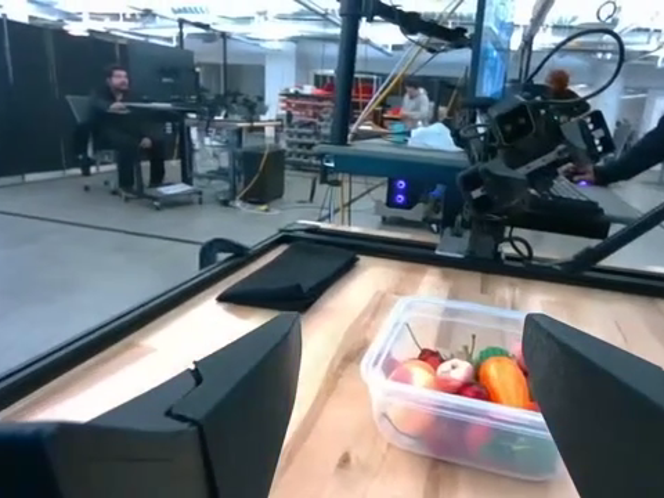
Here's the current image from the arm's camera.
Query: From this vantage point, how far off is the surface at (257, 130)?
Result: approx. 159.7 inches
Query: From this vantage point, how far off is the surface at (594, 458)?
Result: approx. 2.9 inches
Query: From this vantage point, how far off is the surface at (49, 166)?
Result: approx. 169.1 inches
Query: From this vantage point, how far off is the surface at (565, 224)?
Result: approx. 34.3 inches
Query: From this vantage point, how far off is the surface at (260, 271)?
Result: approx. 25.5 inches
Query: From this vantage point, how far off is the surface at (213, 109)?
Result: approx. 163.4 inches
